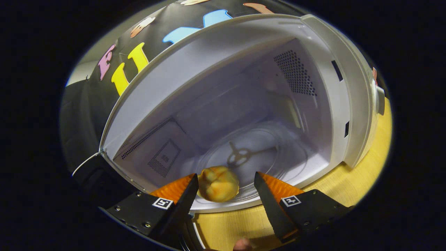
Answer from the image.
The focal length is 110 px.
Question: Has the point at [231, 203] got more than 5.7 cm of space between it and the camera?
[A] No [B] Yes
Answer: B

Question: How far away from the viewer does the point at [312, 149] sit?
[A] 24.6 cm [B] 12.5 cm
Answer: B

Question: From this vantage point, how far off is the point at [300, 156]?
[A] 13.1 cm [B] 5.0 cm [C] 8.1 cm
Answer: A

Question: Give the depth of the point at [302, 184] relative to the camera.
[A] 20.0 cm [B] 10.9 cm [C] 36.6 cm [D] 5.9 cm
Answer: B

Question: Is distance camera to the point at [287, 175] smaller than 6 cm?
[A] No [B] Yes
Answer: A

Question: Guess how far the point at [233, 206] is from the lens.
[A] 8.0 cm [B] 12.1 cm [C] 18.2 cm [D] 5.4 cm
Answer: B

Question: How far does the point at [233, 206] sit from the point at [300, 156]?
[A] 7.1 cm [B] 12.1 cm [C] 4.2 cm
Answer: B

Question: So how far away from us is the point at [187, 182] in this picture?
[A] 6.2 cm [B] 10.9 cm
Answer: B

